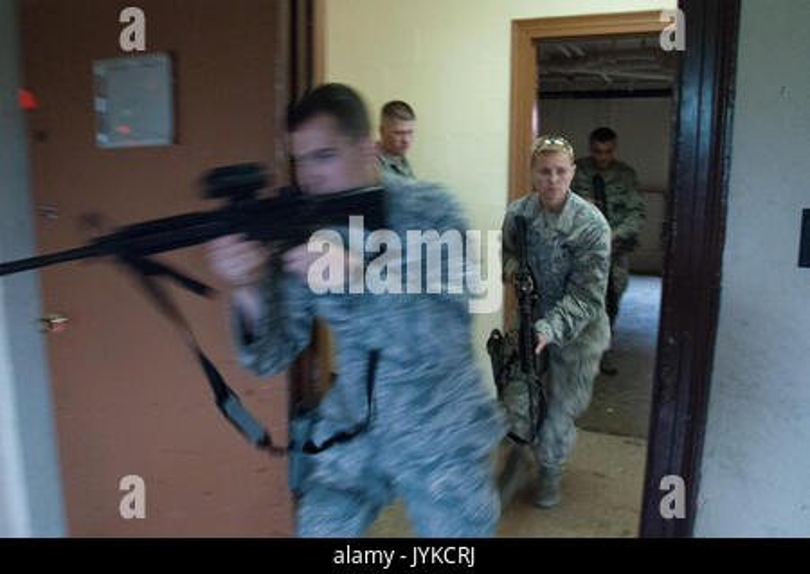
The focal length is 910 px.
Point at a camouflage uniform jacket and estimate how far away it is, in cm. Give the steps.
Location: (405, 367)
Edges: (384, 173), (405, 468)
Size in pixels = √((405 − 384)² + (468 − 173)²) = 296 px
Real size ≈ 78.6 cm
Distance = focal length × real size ÷ size in pixels = 910 × 78.6 ÷ 296 = 241.6 cm
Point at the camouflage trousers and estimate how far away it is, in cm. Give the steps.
Location: (558, 402)
Edges: (531, 448), (585, 346)
Size in pixels = √((585 − 531)² + (448 − 346)²) = 115 px
Real size ≈ 47.0 cm
Distance = focal length × real size ÷ size in pixels = 910 × 47.0 ÷ 115 = 371.9 cm
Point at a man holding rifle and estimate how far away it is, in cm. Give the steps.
Location: (378, 344)
Edges: (303, 99), (422, 535)
Size in pixels = √((422 − 303)² + (535 − 99)²) = 452 px
Real size ≈ 120.4 cm
Distance = focal length × real size ÷ size in pixels = 910 × 120.4 ÷ 452 = 242.4 cm
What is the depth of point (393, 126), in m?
4.195
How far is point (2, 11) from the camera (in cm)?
293.3
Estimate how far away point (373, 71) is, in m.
4.694
